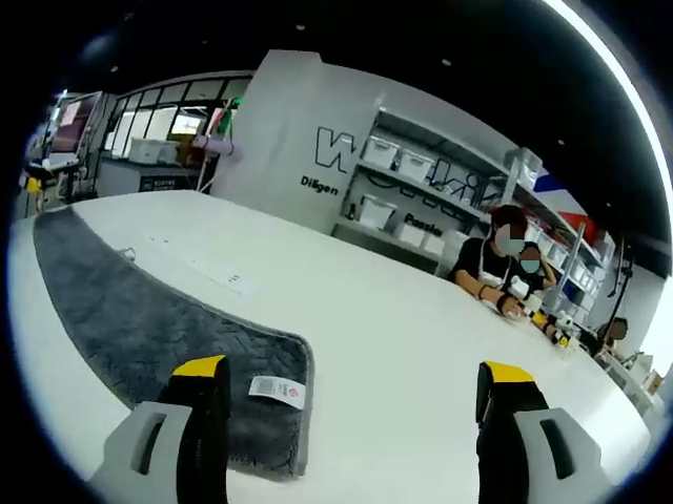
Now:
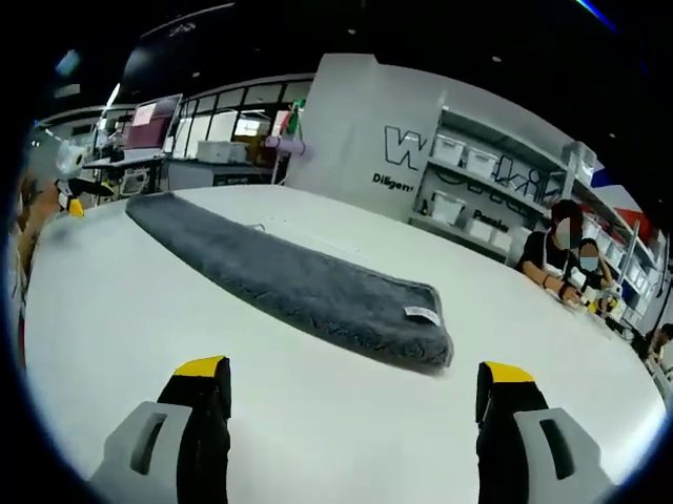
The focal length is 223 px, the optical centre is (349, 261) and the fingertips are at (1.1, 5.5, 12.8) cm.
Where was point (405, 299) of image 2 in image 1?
[263, 360]
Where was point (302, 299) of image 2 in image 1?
[125, 367]
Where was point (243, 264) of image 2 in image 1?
[89, 311]
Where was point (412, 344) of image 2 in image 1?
[240, 449]
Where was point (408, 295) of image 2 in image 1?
[270, 352]
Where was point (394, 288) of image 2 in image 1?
[253, 341]
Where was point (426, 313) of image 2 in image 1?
[281, 389]
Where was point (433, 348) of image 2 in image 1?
[274, 455]
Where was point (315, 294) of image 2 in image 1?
[142, 359]
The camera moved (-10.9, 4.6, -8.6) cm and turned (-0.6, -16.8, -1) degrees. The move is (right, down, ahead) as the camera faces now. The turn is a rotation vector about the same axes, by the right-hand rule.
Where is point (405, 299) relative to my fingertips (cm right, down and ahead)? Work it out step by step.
Same point in image 1: (263, 360)
Lens distortion: too large to triangulate
Depth by eye ≈ 30.2 cm
Right of the camera ≈ 7.8 cm
Down from the camera ≈ 5.3 cm
Offset = (right, down, depth) − fingertips = (7.8, 5.3, 30.2) − (1.1, 5.5, 12.8) = (6.7, -0.2, 17.4) cm
Would closing now pinch that exact spot? no
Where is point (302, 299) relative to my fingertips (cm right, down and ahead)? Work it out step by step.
Same point in image 1: (125, 367)
Lens distortion: too large to triangulate
Depth by eye ≈ 24.1 cm
Right of the camera ≈ -5.2 cm
Down from the camera ≈ 4.2 cm
Offset = (right, down, depth) − fingertips = (-5.2, 4.2, 24.1) − (1.1, 5.5, 12.8) = (-6.3, -1.3, 11.3) cm
Would closing now pinch that exact spot? no
